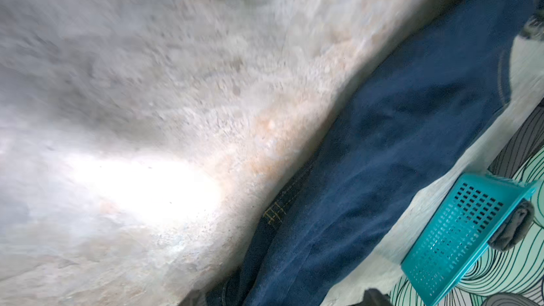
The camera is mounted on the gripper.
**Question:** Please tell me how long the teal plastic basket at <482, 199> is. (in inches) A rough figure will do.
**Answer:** around 12 in

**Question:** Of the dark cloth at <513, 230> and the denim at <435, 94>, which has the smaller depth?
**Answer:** The denim, it seems.

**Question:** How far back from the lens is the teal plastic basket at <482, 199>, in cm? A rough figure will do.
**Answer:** 43 cm, roughly.

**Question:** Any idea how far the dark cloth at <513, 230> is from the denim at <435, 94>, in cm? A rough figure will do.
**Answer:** 41 cm or so.

